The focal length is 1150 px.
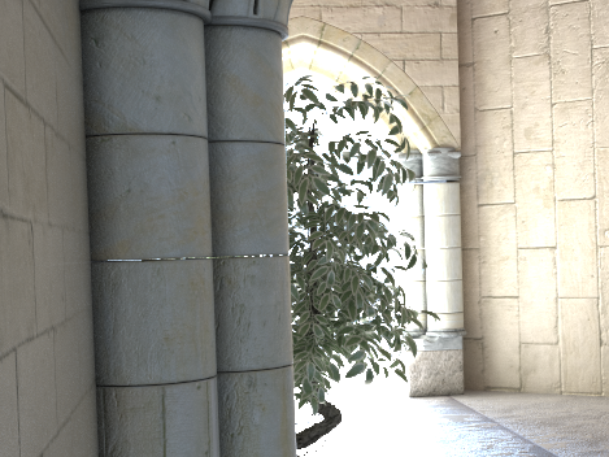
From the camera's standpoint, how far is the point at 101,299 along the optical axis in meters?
2.17

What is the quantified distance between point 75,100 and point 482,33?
661 cm

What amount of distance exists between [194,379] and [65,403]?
55 centimetres

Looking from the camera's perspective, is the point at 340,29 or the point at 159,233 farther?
the point at 340,29

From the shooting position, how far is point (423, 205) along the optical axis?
8282 millimetres

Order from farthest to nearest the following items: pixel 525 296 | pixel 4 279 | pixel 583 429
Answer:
pixel 525 296
pixel 583 429
pixel 4 279

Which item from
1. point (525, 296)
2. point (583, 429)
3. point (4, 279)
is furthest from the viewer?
point (525, 296)

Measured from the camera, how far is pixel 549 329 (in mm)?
7965

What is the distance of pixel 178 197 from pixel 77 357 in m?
0.44

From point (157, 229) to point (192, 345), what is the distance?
23 centimetres

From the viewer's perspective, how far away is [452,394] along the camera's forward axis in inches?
319

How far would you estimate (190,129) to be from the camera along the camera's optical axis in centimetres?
221

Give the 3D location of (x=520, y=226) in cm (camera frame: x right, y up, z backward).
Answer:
(153, 2, -811)

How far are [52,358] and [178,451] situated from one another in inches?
27.2

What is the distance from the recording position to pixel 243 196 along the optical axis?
7.68 feet

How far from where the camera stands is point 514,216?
814cm

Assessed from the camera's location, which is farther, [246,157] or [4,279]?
[246,157]

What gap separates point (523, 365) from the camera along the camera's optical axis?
8097mm

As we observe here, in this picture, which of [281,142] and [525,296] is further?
[525,296]

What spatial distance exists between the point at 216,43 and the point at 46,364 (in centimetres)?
105

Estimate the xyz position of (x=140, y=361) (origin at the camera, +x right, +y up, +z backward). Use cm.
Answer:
(-30, -25, -215)

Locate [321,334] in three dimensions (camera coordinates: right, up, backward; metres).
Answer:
(0.05, -0.32, -3.47)

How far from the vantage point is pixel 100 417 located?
217 cm
